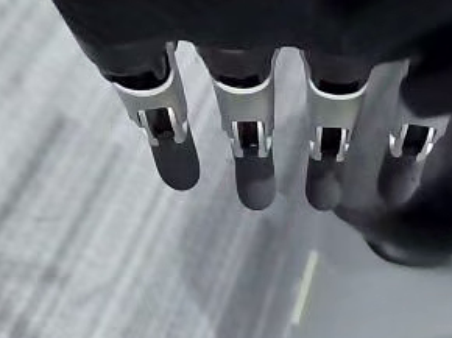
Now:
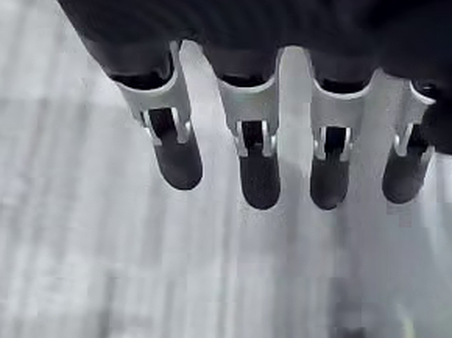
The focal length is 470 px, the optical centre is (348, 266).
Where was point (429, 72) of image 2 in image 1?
on the gripper
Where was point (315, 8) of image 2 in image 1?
on the gripper
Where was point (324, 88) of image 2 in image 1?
on the gripper
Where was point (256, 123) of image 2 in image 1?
on the gripper
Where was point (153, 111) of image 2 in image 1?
on the gripper
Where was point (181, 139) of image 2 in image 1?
on the gripper
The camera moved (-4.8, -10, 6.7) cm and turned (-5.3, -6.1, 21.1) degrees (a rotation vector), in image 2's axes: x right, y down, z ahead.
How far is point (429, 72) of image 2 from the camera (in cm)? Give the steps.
In image 1: it moves with the camera, so can't triangulate
Estimated depth: about 6.8 cm
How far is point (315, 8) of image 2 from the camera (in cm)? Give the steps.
In image 1: it moves with the camera, so can't triangulate
Estimated depth: about 7.2 cm
